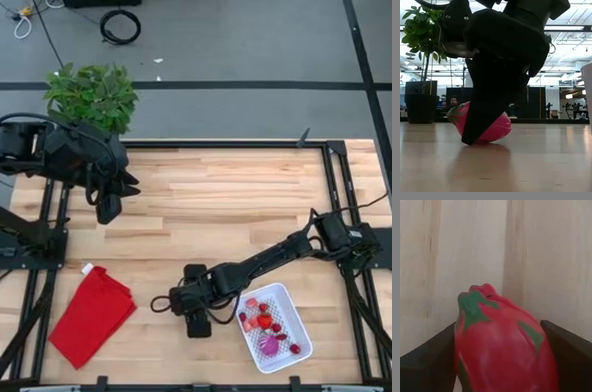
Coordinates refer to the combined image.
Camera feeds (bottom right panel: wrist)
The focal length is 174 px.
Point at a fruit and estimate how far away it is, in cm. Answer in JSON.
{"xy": [501, 344], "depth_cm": 7.5}
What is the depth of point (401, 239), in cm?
10.9
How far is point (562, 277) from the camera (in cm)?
10.6
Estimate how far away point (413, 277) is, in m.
0.108
